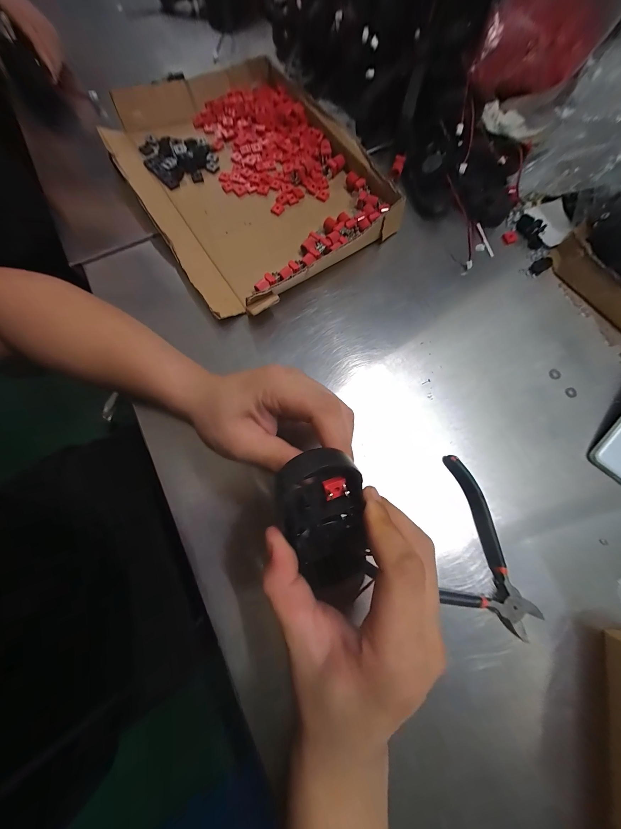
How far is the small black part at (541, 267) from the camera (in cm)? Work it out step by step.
Edge pixels: (529, 273), (552, 258)
Physical size ≈ 3.2 cm
Size in pixels = √((552 - 529)² + (273 - 258)²) = 27 px
Focal length ≈ 270 px
Distance from the camera = focal length × physical size / size in pixels = 270 × 3.2 / 27 = 32.0 cm
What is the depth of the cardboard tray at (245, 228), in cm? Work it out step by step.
Edge pixels: (121, 88), (265, 311)
Physical size ≈ 32.5 cm
Size in pixels = √((265 - 121)² + (311 - 88)²) = 265 px
Distance from the camera = focal length × physical size / size in pixels = 270 × 32.5 / 265 = 33.1 cm
